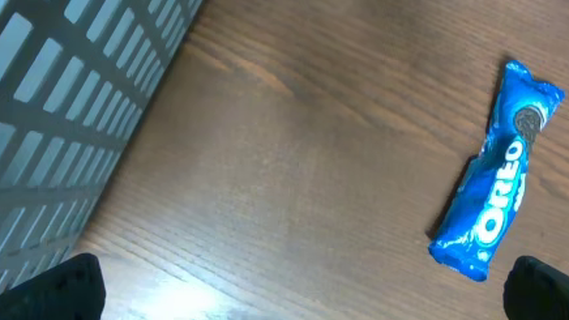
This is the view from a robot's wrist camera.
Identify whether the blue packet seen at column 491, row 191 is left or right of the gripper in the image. right
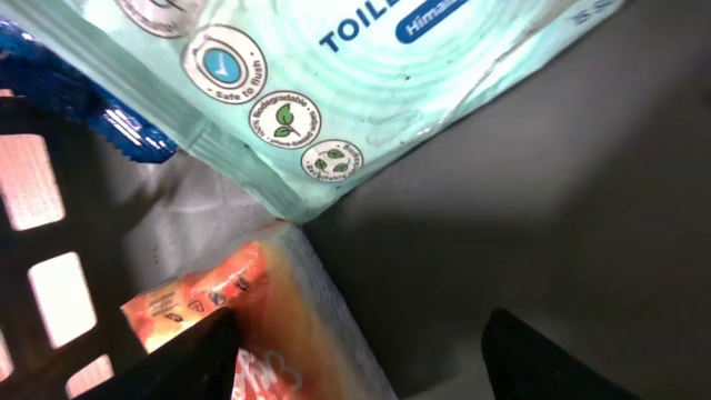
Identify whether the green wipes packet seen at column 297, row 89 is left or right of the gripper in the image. left
